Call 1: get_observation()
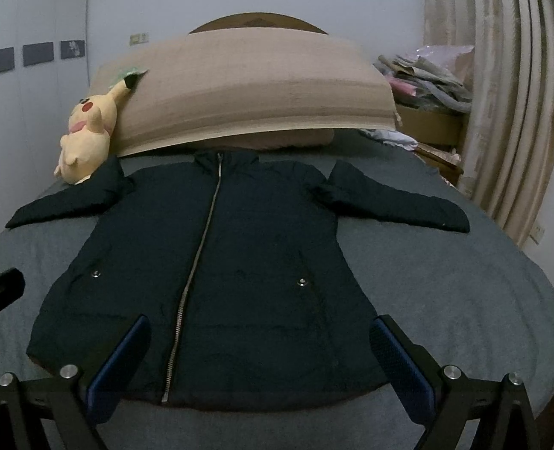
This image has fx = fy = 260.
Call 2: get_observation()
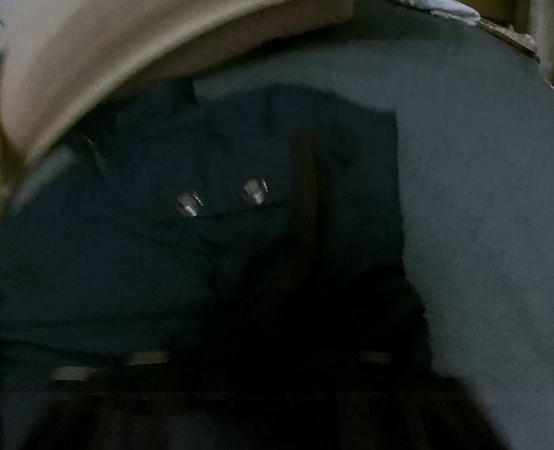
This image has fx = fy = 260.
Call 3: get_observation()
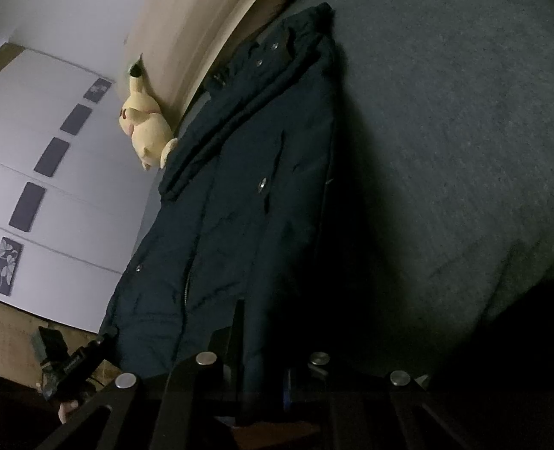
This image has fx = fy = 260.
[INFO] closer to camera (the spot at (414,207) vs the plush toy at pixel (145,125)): the spot at (414,207)
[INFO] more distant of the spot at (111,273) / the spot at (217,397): the spot at (111,273)
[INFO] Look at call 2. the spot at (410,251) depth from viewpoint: 0.131 meters
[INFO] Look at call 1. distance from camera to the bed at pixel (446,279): 0.380 meters
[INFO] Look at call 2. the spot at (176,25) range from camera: 0.230 meters
